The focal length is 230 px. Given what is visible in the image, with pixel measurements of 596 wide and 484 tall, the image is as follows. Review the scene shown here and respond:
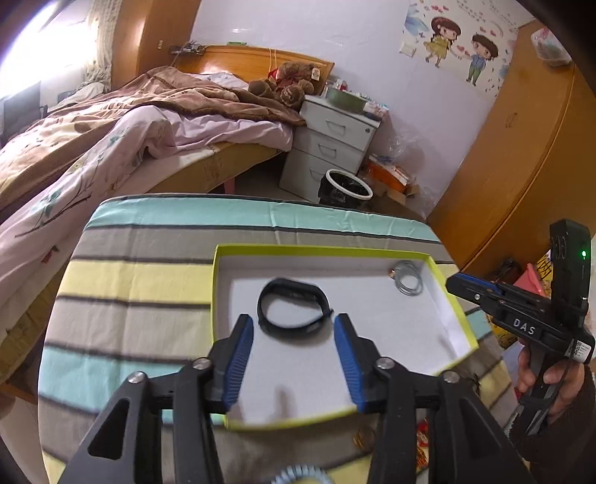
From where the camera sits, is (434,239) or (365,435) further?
(434,239)

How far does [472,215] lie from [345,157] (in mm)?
709

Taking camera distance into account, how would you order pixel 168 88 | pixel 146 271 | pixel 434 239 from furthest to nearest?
pixel 168 88 → pixel 434 239 → pixel 146 271

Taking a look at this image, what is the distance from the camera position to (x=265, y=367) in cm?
16.7

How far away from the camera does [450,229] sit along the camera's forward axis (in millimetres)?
1049

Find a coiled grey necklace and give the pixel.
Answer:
(409, 283)

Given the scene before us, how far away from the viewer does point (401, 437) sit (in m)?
0.043

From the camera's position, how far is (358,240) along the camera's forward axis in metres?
0.314

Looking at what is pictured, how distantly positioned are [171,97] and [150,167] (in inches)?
21.07

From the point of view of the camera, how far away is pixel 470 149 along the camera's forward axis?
3.427ft

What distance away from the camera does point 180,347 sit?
0.157 meters

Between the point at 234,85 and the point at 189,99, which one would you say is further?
the point at 234,85

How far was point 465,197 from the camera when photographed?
97.8 centimetres

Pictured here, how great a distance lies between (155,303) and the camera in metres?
0.173

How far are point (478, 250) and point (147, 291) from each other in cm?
106.7

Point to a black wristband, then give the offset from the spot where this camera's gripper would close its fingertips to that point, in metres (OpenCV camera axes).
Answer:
(294,310), offset (-0.001, 0.012, 0.080)

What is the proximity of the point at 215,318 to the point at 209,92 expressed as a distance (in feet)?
3.857

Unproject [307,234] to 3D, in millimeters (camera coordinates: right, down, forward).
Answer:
(15, -33, 291)

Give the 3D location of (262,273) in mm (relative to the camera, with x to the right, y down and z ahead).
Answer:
(-33, 13, 227)
